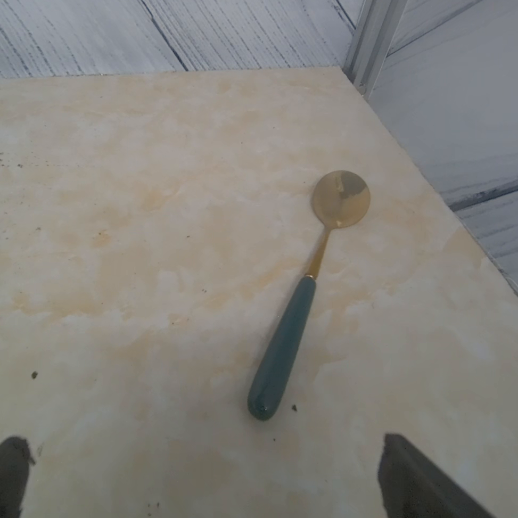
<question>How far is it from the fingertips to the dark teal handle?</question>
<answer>Looks like 97 millimetres.</answer>
